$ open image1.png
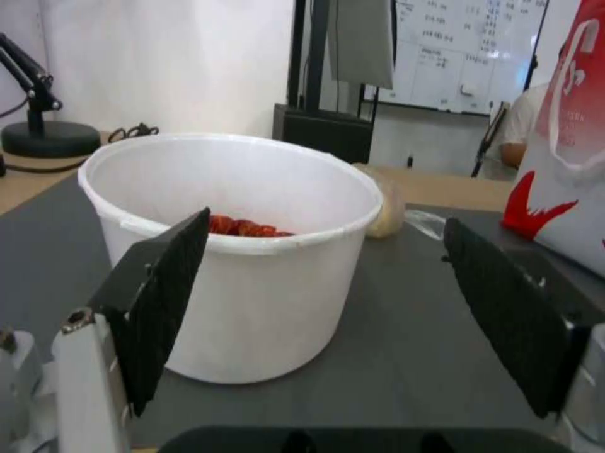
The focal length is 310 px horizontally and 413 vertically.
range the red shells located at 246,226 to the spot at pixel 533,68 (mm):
3568
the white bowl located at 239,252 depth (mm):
152
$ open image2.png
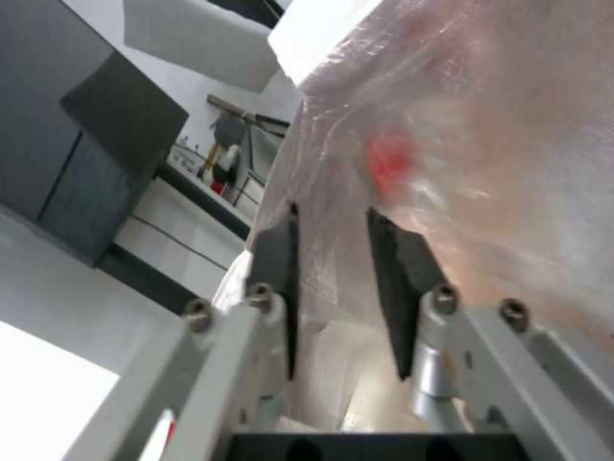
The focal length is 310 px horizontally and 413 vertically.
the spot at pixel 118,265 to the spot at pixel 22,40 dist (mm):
520
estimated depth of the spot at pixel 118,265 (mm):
689
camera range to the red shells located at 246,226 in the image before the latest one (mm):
328
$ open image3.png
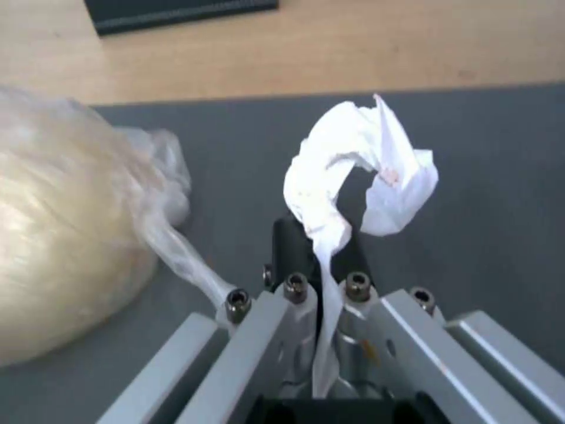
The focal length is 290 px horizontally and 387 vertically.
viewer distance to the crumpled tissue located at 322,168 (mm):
121
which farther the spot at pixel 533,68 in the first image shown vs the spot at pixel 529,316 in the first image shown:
spot at pixel 533,68 in the first image shown
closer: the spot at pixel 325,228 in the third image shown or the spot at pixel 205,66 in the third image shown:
spot at pixel 325,228 in the third image shown
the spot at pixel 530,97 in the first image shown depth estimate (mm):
1899
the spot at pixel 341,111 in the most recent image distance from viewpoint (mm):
123
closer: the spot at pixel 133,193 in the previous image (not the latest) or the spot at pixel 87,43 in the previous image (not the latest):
spot at pixel 133,193 in the previous image (not the latest)
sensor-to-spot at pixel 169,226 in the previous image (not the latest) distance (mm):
1081
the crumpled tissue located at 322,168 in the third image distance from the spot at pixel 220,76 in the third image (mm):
168
